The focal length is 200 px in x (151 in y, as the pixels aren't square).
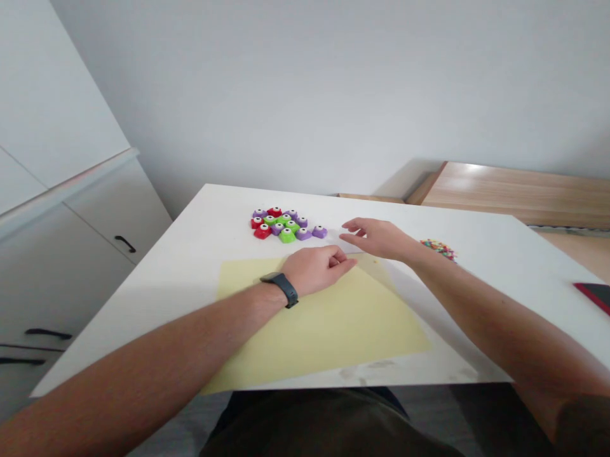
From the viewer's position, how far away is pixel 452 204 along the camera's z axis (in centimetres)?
119.6

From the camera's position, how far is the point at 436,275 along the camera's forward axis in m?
0.269

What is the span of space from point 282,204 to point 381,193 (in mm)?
833

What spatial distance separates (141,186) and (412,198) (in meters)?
1.316

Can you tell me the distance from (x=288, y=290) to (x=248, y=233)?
20.0 centimetres

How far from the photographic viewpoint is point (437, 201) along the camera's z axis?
1186 mm

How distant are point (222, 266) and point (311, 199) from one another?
307 mm

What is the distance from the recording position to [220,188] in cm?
52.4

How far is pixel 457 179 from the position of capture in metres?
1.172

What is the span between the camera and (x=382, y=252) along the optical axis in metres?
0.321

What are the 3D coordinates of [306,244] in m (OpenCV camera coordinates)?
(0.004, 0.044, 0.422)

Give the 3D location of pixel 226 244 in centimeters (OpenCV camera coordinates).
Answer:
(-15.1, 4.0, 38.6)

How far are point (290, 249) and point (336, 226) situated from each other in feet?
0.445

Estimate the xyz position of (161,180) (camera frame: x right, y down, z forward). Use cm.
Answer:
(-66.5, -29.7, 91.9)

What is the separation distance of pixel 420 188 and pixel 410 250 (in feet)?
3.112

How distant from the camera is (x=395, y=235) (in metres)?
0.313

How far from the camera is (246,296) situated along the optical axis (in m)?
0.246

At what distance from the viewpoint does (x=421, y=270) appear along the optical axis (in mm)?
283
